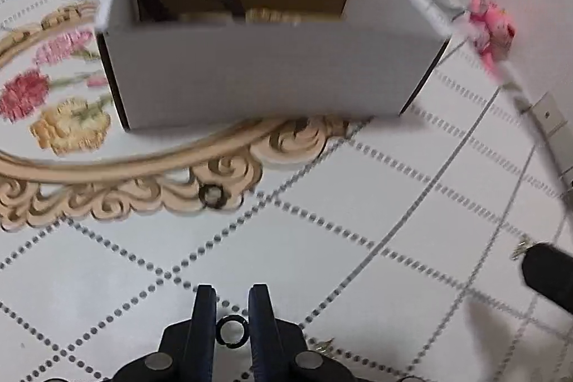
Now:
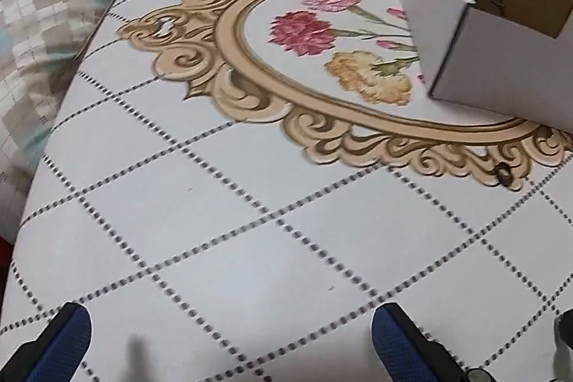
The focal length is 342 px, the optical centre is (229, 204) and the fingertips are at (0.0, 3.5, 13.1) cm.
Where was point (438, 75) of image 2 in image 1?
[120, 107]
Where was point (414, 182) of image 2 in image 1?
[94, 230]
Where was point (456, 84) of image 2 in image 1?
[146, 110]
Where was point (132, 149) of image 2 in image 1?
out of view
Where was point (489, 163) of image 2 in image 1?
[193, 187]
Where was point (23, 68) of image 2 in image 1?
out of view
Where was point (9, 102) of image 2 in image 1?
out of view
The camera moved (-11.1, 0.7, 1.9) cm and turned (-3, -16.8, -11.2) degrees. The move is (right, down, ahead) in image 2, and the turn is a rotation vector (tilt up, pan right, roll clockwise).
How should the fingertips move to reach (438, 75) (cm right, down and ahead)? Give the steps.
Match in image 1: (120, 107)
Lens distortion: too large to triangulate
Depth by eye ≈ 15.5 cm
Right of the camera ≈ 11.6 cm
Down from the camera ≈ -7.2 cm
Offset = (right, down, depth) - fingertips = (11.6, -7.2, 15.5) - (0.0, 3.5, 13.1) = (11.6, -10.7, 2.4) cm
Between the fingers? no
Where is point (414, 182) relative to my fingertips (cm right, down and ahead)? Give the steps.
Match in image 1: (94, 230)
Lens distortion: too large to triangulate
Depth by eye ≈ 15.4 cm
Right of the camera ≈ 9.3 cm
Down from the camera ≈ -1.1 cm
Offset = (right, down, depth) - fingertips = (9.3, -1.1, 15.4) - (0.0, 3.5, 13.1) = (9.3, -4.6, 2.3) cm
Between the fingers? no
